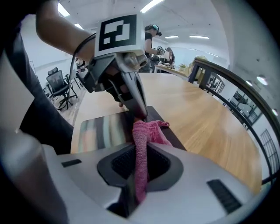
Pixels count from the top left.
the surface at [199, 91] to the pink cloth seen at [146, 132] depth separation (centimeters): 28
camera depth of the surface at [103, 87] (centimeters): 12
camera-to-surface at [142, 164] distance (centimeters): 8
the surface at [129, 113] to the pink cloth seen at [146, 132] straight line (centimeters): 8
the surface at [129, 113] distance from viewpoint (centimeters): 17
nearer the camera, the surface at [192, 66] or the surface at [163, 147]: surface at [163, 147]
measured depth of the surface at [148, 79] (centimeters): 42
